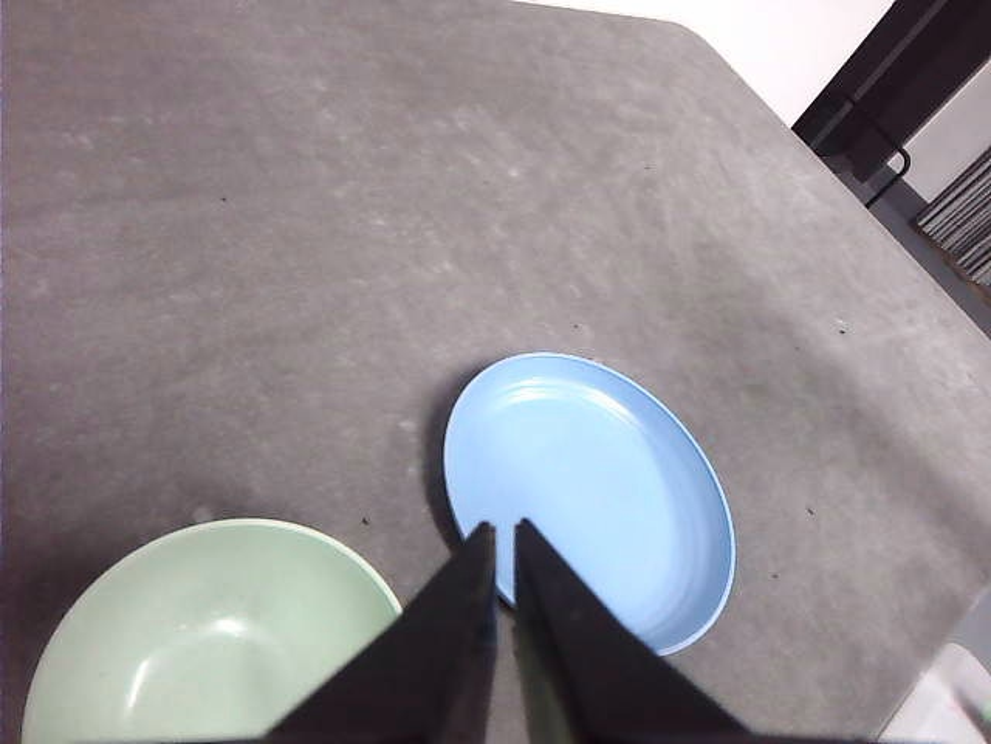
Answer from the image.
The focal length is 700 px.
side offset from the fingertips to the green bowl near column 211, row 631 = 13 cm to the left.
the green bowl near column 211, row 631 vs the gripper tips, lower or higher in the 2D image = Lower.
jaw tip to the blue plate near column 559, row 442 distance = 34 cm.
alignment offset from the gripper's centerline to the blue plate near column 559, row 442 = 3 cm to the right; 13 cm down.
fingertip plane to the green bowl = 15 cm.
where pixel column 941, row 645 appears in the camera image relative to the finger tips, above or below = Below.
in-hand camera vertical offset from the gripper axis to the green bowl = 14 cm down.
